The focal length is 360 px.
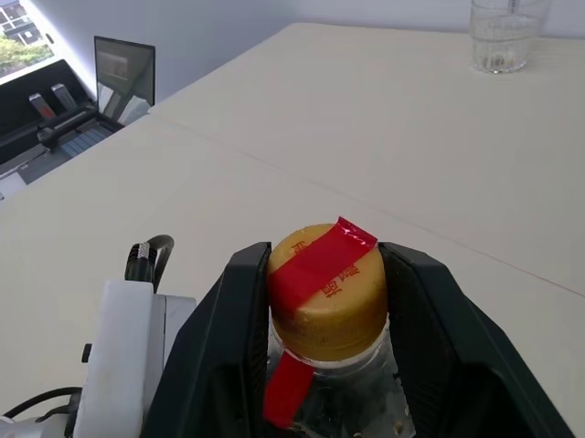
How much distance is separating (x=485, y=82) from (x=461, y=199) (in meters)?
0.22

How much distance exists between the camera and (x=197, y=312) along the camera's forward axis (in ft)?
0.23

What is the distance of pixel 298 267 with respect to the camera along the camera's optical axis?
0.285 feet

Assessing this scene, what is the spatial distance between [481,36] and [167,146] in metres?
0.43

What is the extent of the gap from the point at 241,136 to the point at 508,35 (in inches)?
13.54

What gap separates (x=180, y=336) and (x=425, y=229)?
0.904ft

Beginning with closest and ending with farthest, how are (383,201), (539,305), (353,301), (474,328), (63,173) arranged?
1. (474,328)
2. (353,301)
3. (539,305)
4. (383,201)
5. (63,173)

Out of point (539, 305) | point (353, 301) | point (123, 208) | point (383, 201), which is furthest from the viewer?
point (123, 208)

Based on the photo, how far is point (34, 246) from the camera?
40.9 cm

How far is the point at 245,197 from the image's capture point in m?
0.39

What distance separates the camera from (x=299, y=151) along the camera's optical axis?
42.9cm

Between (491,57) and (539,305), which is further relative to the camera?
(491,57)

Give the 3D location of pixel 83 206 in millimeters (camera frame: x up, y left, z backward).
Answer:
(14, 253, -447)

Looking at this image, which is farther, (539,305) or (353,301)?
(539,305)

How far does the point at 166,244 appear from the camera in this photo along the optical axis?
143 mm

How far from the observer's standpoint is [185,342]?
62 millimetres

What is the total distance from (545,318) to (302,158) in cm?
27.5

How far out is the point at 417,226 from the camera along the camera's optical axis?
1.011 feet

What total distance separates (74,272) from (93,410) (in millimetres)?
333

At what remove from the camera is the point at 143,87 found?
0.79m

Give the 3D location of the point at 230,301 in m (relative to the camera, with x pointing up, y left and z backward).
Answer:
(-0.016, 0.011, -0.068)

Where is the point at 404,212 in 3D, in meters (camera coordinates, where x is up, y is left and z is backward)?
(0.006, -0.105, -0.323)
